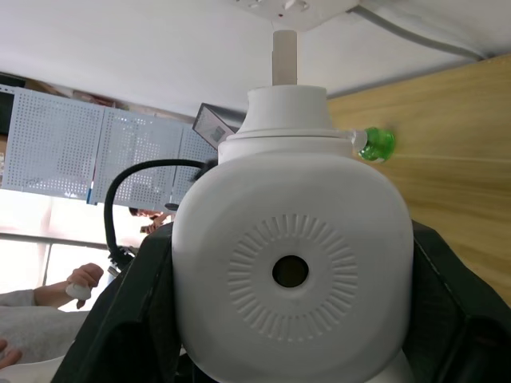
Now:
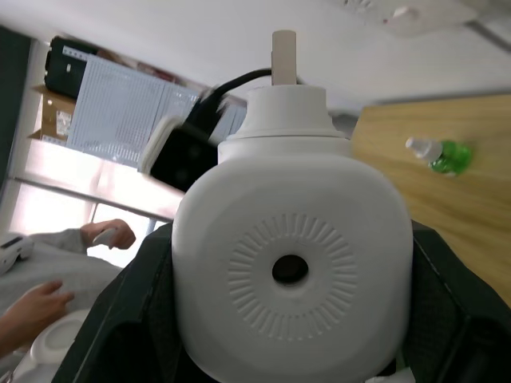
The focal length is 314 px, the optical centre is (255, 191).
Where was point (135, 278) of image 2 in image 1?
on the gripper
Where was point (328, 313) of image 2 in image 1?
moved
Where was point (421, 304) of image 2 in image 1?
on the gripper
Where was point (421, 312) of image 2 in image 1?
on the gripper
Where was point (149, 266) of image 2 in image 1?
on the gripper
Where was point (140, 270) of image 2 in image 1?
on the gripper
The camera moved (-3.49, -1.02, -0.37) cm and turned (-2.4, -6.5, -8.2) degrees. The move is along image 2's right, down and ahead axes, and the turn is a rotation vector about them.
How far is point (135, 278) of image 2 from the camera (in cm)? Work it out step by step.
Same point in image 1: it moves with the camera, so can't triangulate
Depth ≈ 6.6 cm
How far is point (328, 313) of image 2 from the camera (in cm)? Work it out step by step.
Same point in image 1: it moved, so can't triangulate
Depth ≈ 7.2 cm
